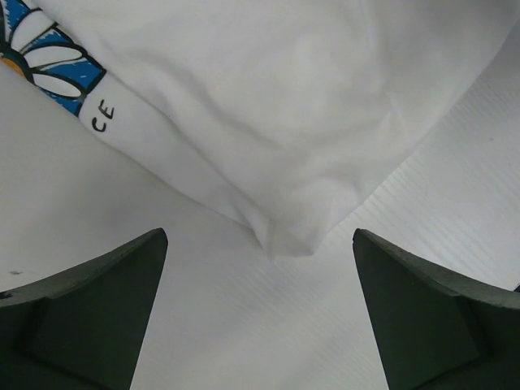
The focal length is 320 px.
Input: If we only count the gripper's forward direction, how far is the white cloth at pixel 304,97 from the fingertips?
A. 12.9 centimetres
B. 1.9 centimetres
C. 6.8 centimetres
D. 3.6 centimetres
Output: C
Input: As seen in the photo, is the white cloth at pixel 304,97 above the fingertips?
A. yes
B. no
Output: A
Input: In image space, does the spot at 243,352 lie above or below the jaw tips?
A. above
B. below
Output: B
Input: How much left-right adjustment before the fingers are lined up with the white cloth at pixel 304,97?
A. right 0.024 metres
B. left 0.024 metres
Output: A
